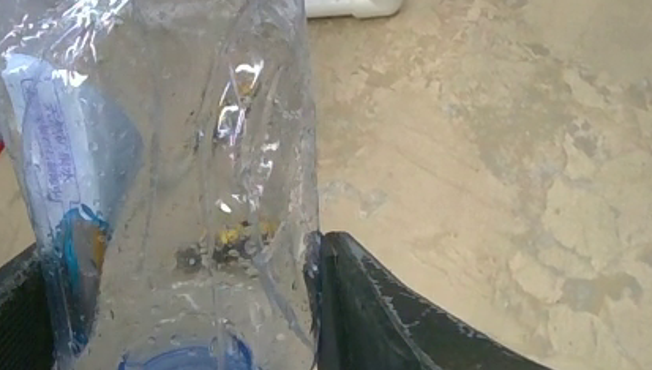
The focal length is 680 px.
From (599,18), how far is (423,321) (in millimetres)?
598

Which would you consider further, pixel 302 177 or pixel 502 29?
pixel 502 29

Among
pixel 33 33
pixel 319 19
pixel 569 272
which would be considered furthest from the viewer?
pixel 319 19

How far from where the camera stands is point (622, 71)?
584 millimetres

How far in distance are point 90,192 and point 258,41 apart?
38 mm

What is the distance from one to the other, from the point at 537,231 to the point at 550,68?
6.47 inches

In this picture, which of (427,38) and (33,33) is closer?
(33,33)

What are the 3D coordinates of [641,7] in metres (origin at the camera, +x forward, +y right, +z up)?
(0.621, 0.272, 0.156)

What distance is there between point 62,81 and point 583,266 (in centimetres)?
45.2

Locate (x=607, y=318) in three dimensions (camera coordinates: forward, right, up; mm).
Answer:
(472, 178, -85)

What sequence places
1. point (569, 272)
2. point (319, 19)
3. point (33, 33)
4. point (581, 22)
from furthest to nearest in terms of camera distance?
point (319, 19) → point (581, 22) → point (569, 272) → point (33, 33)

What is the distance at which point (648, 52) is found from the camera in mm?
590

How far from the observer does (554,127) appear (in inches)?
22.49

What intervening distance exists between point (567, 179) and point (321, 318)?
440 mm

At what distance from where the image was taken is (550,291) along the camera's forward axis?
49.1 cm

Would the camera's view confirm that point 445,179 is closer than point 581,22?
Yes

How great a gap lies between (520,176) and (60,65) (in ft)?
1.596

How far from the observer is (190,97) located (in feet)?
0.361

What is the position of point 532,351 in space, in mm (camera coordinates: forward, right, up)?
(471, 131, -107)

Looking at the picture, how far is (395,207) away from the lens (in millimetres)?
565

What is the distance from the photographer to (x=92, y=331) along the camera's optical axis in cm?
11.5

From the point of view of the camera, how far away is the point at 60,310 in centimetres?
11.6

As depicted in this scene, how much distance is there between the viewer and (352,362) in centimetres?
11.2
